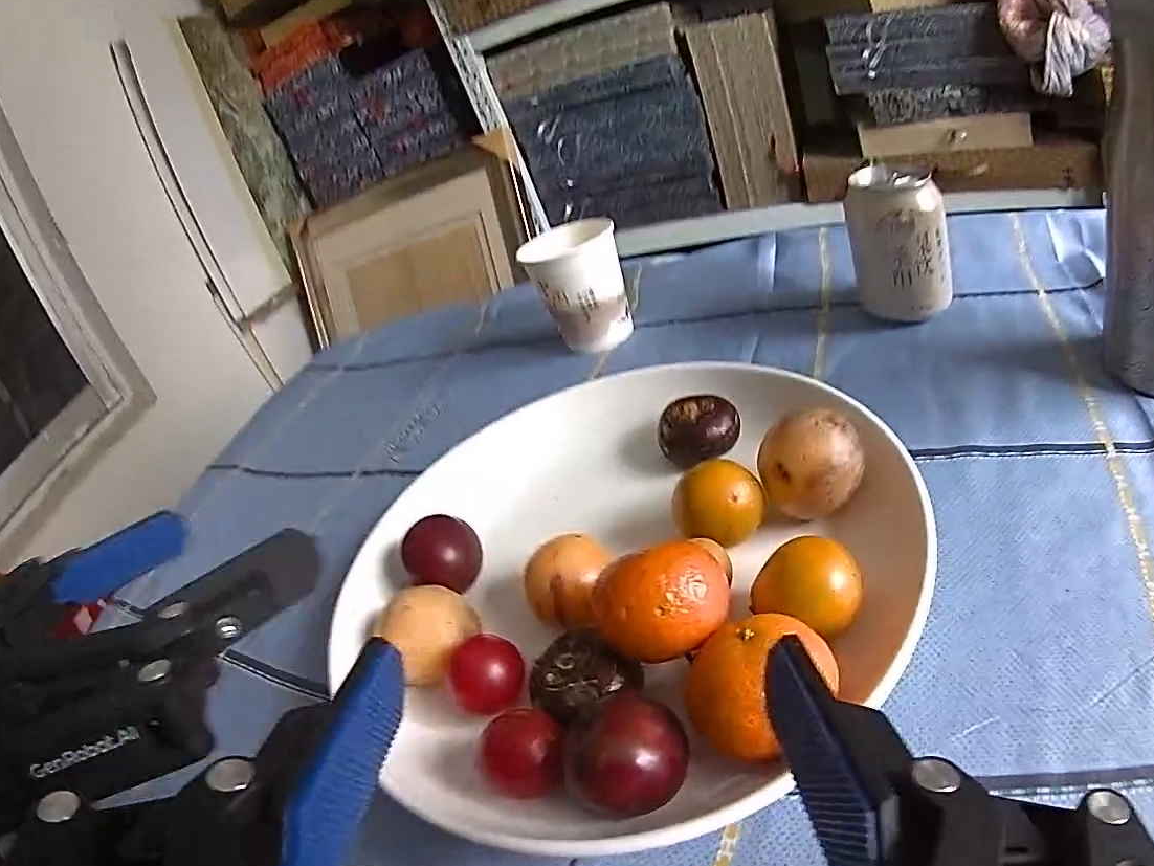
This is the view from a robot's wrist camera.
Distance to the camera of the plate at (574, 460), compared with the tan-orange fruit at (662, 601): farther.
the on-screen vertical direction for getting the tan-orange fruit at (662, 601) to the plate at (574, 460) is up
